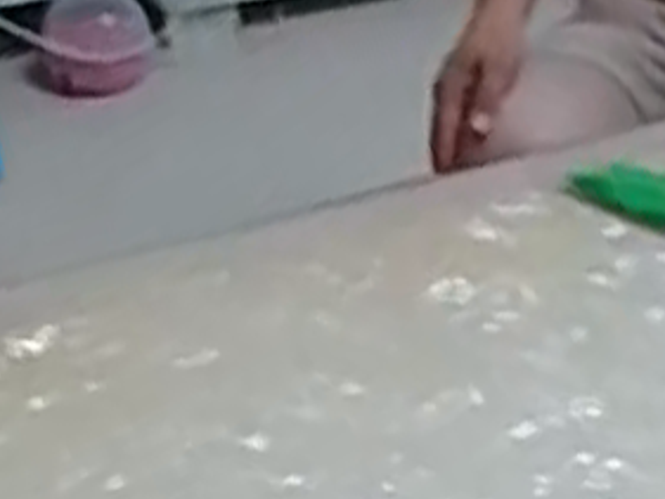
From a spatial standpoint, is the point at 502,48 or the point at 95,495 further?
the point at 502,48

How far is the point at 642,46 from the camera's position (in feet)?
5.18

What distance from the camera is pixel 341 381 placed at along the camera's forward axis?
0.98 meters

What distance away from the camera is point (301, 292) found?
1070 mm

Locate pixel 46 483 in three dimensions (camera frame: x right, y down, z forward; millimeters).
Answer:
(-147, 121, 886)

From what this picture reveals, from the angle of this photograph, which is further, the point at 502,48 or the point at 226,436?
the point at 502,48

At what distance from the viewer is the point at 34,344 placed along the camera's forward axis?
99.8cm

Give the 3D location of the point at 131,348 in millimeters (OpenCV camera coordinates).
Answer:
(-115, 58, 992)

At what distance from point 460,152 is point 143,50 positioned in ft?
3.79

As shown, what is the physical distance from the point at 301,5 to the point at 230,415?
67.91 inches

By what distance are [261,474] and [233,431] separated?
0.03 meters

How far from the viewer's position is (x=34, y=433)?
3.035 ft

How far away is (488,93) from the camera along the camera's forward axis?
134.8cm

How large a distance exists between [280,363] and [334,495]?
0.442 ft

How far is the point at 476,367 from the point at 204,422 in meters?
0.16

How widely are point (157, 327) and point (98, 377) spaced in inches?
2.65

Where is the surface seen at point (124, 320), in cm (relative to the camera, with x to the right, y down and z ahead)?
(-12.3, 4.2, 102.3)

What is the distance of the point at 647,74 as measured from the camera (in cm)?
153.7

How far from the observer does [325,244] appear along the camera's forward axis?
113.0cm

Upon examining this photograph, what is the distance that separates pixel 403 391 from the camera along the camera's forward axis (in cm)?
97.3
